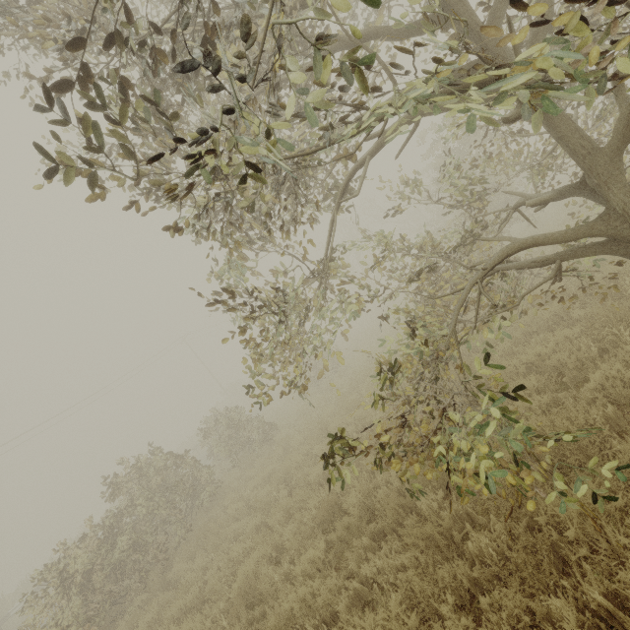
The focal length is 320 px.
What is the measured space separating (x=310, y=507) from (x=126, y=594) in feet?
23.2

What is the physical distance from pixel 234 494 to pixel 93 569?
4.18m

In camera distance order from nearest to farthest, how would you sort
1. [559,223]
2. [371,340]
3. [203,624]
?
[203,624] → [559,223] → [371,340]

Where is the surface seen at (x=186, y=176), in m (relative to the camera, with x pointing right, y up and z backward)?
(-0.68, 0.73, -1.67)

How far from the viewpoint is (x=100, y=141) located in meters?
2.06

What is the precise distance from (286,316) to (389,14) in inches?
221

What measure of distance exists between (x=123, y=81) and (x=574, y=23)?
276 cm

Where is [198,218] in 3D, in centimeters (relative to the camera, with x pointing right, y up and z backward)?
(-89, 74, -240)

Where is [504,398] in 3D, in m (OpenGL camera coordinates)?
(1.36, -0.60, -2.26)

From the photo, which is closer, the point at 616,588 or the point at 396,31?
the point at 616,588

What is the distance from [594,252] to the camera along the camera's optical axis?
3.77m

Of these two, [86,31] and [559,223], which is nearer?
[86,31]

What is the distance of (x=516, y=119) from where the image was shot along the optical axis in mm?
3160

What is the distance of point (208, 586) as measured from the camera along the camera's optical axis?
276 inches

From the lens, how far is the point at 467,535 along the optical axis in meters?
4.21

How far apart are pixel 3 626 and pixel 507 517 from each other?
29587mm

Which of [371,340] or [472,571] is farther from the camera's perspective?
[371,340]

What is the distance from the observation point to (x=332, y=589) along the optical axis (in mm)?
4559

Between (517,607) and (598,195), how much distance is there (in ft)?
14.6

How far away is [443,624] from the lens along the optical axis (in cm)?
324

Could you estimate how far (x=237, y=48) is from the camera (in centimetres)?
307

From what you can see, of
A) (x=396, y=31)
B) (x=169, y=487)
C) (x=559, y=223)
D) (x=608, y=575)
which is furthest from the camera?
(x=559, y=223)
